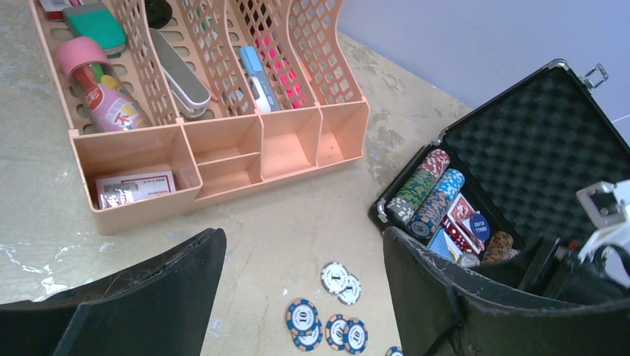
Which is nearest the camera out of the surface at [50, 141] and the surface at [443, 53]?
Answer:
the surface at [50, 141]
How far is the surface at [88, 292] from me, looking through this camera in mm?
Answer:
75 mm
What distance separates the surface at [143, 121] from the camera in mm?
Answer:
313 mm
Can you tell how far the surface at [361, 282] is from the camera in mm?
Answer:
430 mm
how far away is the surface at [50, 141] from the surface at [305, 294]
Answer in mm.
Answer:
312 mm
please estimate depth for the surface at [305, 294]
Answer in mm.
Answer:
385 mm
